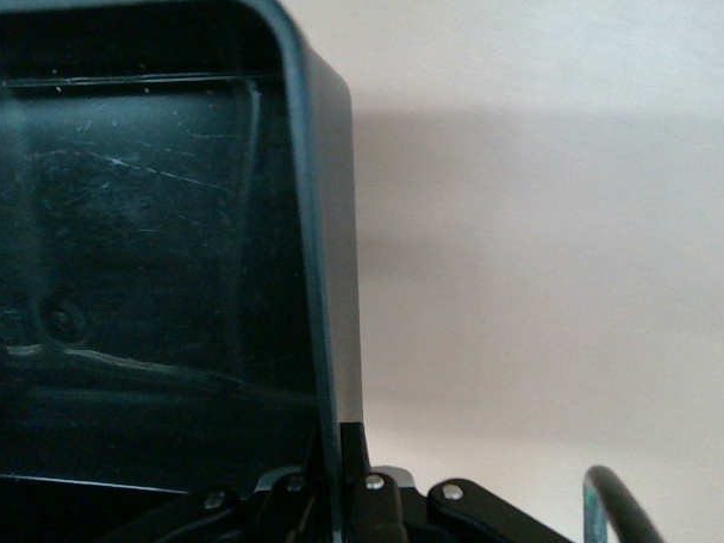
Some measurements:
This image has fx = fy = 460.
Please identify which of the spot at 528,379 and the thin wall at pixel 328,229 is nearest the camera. the thin wall at pixel 328,229
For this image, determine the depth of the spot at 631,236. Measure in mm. ~317 millimetres
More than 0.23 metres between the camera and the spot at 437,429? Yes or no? yes
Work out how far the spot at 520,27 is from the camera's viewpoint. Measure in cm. ~28.5 centimetres
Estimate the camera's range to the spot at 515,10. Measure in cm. ~28.2 centimetres
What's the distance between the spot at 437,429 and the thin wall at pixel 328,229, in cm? ~35.0 centimetres
